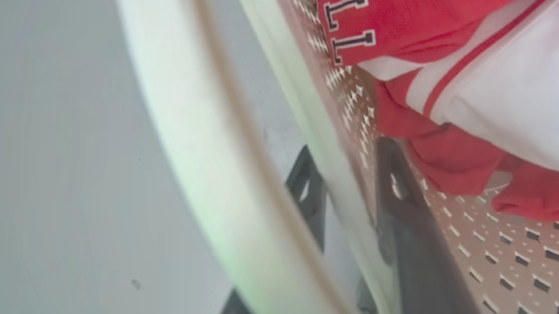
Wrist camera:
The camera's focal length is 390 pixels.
pixel (152, 211) camera distance (mm): 510
pixel (131, 248) camera range (mm): 528
pixel (140, 242) range from camera (mm): 523
d(pixel (35, 237), pixel (13, 116)) (mm): 153
